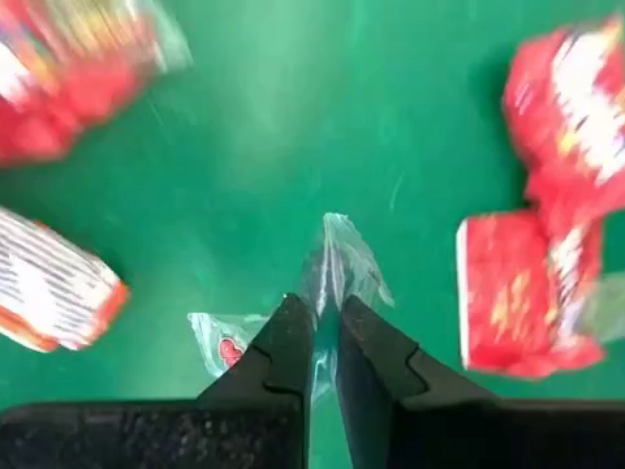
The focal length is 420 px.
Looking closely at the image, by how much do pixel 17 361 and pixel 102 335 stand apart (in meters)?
0.029

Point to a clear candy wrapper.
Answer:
[344,266]

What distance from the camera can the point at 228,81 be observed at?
0.453ft

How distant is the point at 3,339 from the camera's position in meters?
0.135

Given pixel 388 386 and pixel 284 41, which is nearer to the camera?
pixel 388 386

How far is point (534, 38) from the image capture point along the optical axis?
0.169 m

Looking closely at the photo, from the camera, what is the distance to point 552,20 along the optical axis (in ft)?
0.556

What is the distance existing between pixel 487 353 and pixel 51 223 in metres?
0.186

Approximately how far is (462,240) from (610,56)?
0.087m

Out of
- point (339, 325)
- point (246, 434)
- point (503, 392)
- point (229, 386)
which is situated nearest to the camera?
point (246, 434)

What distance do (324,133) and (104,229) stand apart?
0.273 ft

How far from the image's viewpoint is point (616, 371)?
233 mm

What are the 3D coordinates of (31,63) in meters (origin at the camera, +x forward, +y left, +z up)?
(0.111, 0.077, 0.047)

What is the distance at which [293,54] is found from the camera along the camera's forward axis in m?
0.142

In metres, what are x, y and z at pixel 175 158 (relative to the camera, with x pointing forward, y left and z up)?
(0.138, 0.046, 0.025)

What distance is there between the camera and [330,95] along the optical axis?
15.0 cm

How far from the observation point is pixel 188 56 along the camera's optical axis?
13.3 cm

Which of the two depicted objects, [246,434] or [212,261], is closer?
[246,434]
